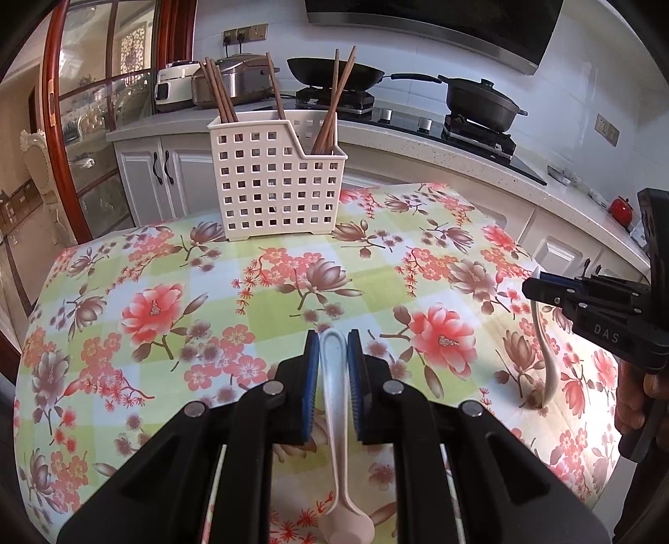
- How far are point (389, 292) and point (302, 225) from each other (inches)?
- around 5.2 in
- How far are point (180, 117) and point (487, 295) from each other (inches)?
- around 36.9 in
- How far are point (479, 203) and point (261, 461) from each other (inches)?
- around 24.1 in
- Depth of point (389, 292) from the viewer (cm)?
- around 26.7 cm
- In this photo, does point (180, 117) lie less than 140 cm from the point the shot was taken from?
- yep
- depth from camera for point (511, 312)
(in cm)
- around 26.1 cm
